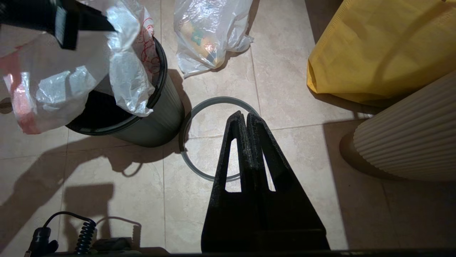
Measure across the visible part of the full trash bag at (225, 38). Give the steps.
Real span: about 23.7 cm
Endpoints: (177, 38), (252, 38)
Span in the image = 252 - 177 = 75 px
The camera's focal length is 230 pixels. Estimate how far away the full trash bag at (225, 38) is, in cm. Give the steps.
Distance = focal length * real span / span in the image = 230 * 23.7 / 75 = 72.7 cm
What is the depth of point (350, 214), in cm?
60.1
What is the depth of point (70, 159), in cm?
69.2
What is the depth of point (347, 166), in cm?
63.5
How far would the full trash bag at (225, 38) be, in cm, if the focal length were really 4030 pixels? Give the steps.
Distance = focal length * real span / span in the image = 4030 * 23.7 / 75 = 1273.5 cm
